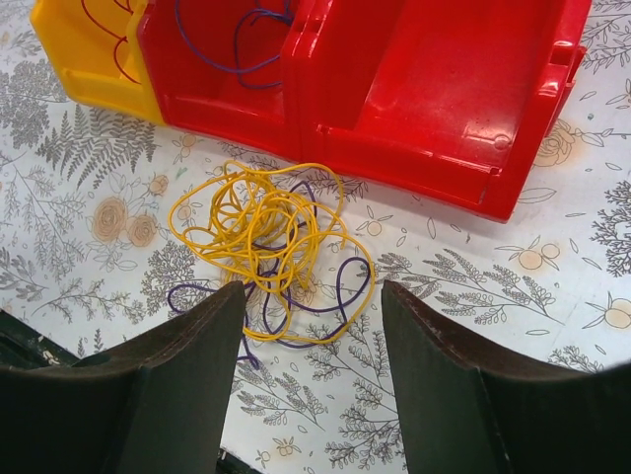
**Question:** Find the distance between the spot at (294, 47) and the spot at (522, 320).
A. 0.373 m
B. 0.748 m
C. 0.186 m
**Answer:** C

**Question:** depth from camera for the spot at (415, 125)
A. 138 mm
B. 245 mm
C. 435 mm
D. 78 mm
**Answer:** B

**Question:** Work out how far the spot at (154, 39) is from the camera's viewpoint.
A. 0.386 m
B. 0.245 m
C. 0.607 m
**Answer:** B

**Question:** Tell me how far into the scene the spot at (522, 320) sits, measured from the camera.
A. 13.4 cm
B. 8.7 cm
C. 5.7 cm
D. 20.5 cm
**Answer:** D

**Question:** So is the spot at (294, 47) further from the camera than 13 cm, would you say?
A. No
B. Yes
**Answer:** B

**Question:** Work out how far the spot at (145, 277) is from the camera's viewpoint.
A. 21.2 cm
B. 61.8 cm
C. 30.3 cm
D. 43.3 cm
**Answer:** C

